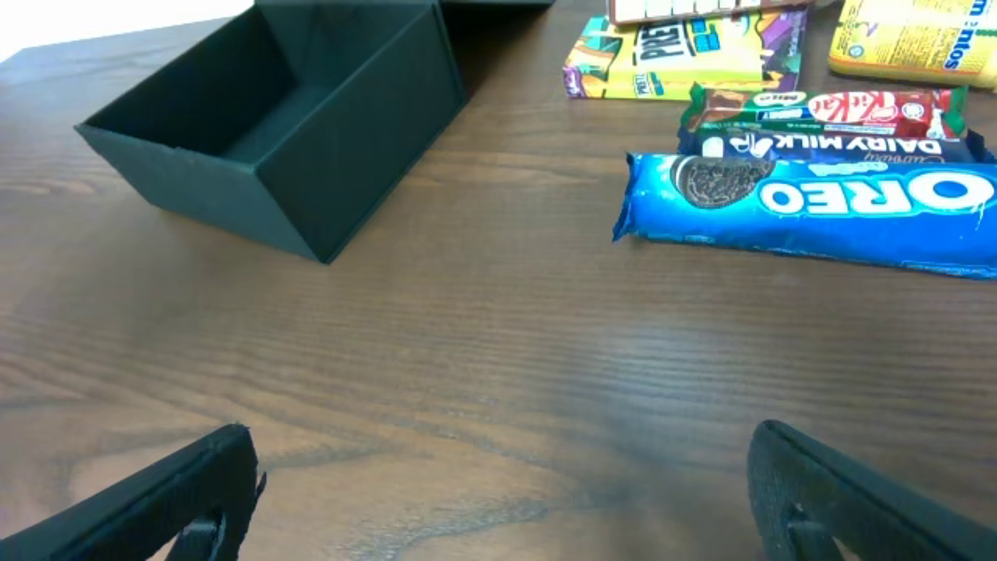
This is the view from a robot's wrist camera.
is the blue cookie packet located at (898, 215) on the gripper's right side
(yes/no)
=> Yes
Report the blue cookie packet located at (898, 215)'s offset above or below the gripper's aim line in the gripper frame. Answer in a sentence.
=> The TCP, moving up or down in the tool frame to center on the blue cookie packet located at (898, 215), needs to go 0.7 cm up.
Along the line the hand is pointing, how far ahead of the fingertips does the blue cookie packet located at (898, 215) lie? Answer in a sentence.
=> Counting only the direction the gripper points, the blue cookie packet located at (898, 215) is ahead of the jaw tips by 13.4 cm.
